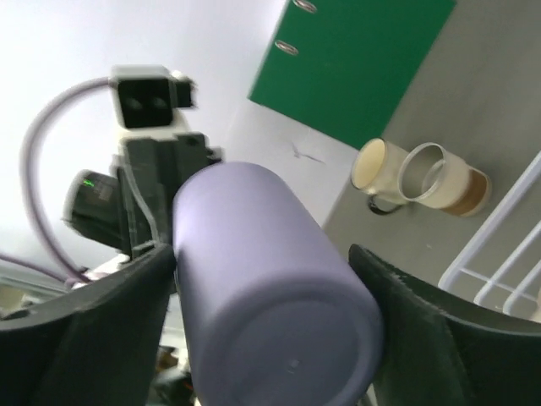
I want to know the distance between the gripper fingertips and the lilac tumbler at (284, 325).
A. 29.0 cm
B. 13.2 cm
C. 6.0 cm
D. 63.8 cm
C. 6.0 cm
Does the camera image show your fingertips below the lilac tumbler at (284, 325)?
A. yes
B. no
B. no
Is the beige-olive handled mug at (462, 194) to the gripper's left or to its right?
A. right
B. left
A. right
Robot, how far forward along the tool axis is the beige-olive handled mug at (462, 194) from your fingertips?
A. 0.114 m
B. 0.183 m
B. 0.183 m
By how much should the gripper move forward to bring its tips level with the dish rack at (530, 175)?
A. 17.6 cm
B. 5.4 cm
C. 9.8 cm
C. 9.8 cm
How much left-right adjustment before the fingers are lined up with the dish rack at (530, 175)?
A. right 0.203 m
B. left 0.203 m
A. right 0.203 m
